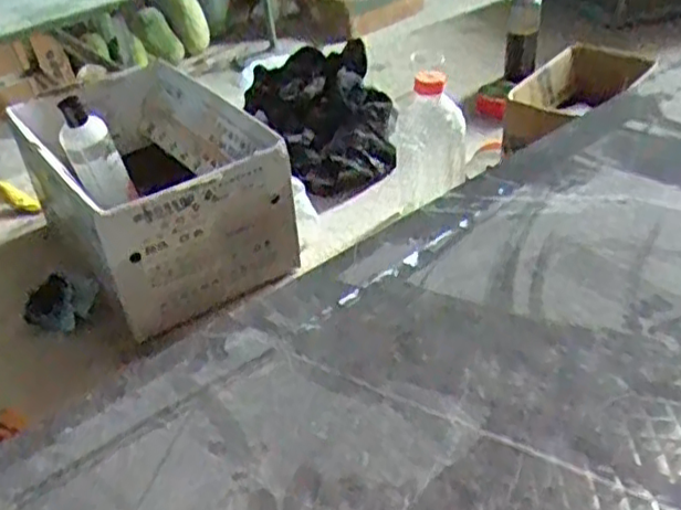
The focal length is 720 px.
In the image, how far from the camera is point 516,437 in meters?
0.458

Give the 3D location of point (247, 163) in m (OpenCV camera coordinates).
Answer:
(-0.105, -0.103, 0.814)

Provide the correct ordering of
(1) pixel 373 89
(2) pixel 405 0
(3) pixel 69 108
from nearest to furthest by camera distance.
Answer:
1. (3) pixel 69 108
2. (1) pixel 373 89
3. (2) pixel 405 0

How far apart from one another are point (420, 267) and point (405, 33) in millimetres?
749

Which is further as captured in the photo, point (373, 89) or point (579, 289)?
point (373, 89)

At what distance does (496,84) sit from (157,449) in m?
0.883

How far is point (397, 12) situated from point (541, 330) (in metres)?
2.506

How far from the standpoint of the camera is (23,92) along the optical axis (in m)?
2.598

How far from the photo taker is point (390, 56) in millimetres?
1319

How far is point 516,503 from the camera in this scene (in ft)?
1.392

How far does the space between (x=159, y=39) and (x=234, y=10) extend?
31.4 cm

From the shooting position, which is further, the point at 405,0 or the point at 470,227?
the point at 405,0

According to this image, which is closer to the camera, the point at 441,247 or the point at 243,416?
the point at 243,416

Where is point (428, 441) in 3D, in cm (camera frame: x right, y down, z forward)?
(5.6, 12.0, 46.5)

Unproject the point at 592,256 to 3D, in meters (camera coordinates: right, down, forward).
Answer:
(0.208, 0.001, 0.598)

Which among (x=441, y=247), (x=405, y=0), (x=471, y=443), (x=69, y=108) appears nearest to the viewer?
(x=471, y=443)

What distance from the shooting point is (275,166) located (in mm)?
842

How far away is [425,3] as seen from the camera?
102.99 inches

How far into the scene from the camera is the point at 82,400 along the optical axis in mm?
517

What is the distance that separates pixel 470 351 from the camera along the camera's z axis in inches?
20.27

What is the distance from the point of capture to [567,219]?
0.645m

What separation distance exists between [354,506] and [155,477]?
0.129 metres

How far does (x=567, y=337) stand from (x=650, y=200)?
0.201m
